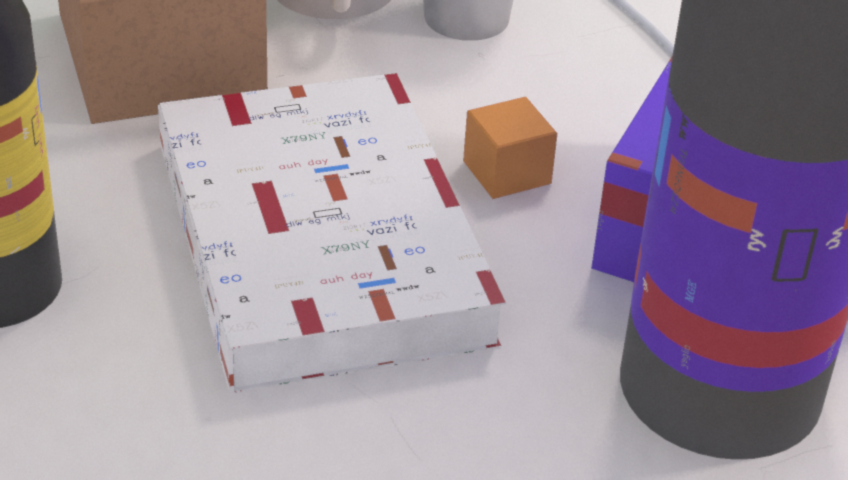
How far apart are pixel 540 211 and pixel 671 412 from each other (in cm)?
15.6

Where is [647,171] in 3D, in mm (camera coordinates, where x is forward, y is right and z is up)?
(747, 98, 30)

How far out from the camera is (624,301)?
0.78m

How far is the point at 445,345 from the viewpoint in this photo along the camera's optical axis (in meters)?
0.74

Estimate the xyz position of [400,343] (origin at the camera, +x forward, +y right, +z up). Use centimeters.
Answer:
(73.4, -1.0, -4.5)

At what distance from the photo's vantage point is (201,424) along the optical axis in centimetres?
70.7

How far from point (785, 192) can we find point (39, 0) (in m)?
0.49

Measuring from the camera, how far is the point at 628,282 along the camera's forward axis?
2.585 feet

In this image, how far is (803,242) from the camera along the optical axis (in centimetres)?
63.0

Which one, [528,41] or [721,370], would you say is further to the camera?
[528,41]

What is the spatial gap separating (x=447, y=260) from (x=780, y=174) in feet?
0.62

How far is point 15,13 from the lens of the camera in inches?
26.37

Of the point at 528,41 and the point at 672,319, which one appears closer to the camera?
the point at 672,319

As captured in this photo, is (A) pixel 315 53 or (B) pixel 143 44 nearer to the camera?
(B) pixel 143 44

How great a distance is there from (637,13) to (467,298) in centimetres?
28.7

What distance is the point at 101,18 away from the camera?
0.82 metres

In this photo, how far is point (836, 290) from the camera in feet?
2.15
